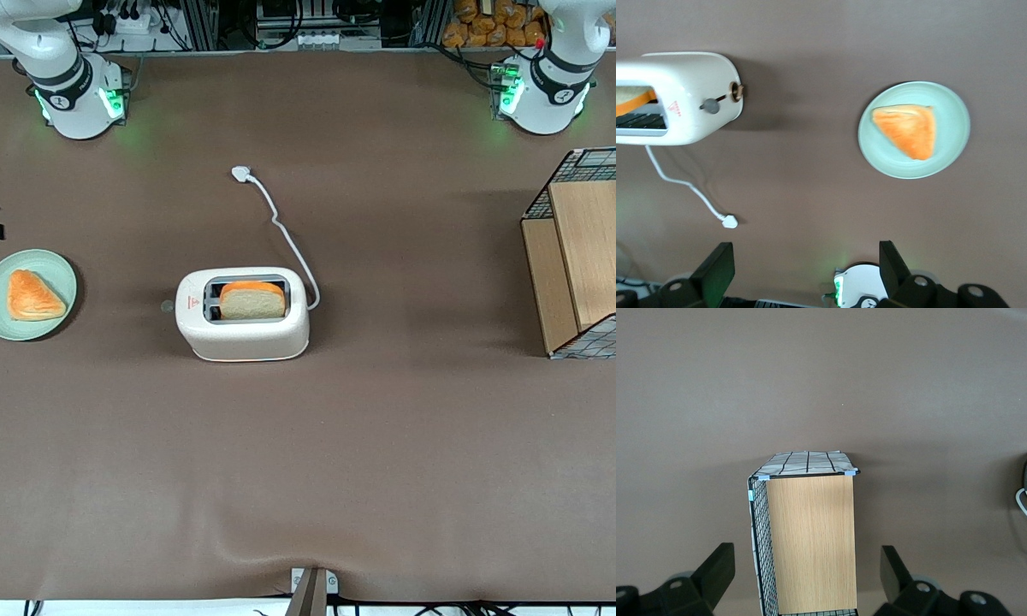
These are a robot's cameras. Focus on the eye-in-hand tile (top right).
To center the button at pixel (710, 106) on the gripper's axis, what sideways and vertical motion is required in centimetres? Use signs: + is left and down.
[16, -10]
Forward gap along the gripper's axis between gripper tips and the button at pixel (710, 106) in centimetres?
23
